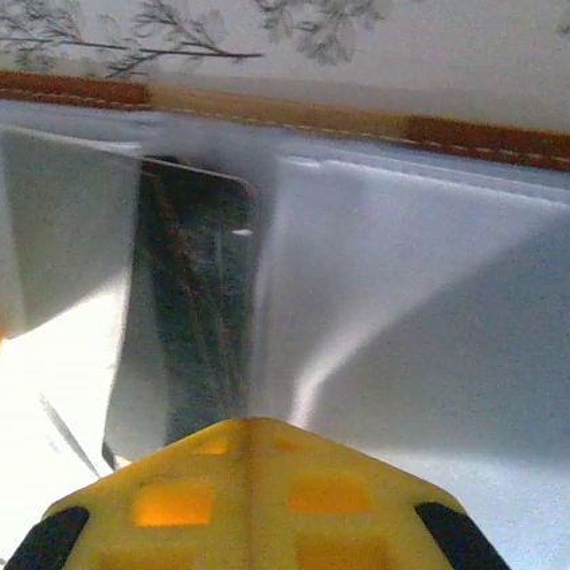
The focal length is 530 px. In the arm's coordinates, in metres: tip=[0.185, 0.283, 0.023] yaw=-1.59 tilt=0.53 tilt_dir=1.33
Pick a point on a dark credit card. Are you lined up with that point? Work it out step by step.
Dark credit card: at (200, 276)
Going straight down, the gripper lands at: (277, 411)
Offset right in the picture ≈ -0.015 m
Offset up in the picture ≈ 0.026 m
Picture right, in the arm's axes = (cos(yaw), sin(yaw)) = (cos(-1.59), sin(-1.59)) = (-0.019, -1.000)
Picture up, in the arm's axes = (-sin(yaw), cos(yaw)) = (1.000, -0.019)
Move = offset right × picture right + offset up × picture up = -0.015 × (-0.019, -1.000) + 0.026 × (1.000, -0.019) = (0.026, 0.015) m
Target = tip + move = (0.185, 0.283) + (0.026, 0.015) = (0.211, 0.298) m
Distance to move = √(0.026² + 0.015²) = 0.030 m
Lined up (within 0.02 m)? 0.030 ≥ 0.02, so no
